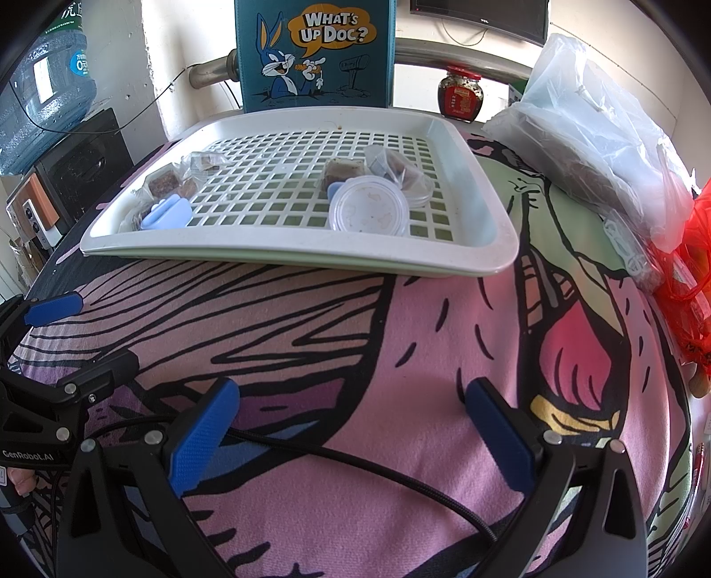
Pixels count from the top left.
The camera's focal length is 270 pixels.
The spot at pixel 526,400 appears at a camera distance of 0.105 m.
The spot at pixel 487,426 appears at a camera distance of 0.083 m.
The spot at pixel 291,206 appears at a camera distance of 0.175 m.
The spot at pixel 263,291 appears at a camera distance of 0.147 m.
The spot at pixel 141,148 appears at a camera distance of 0.381 m.
The spot at pixel 310,413 appears at a camera distance of 0.107 m.
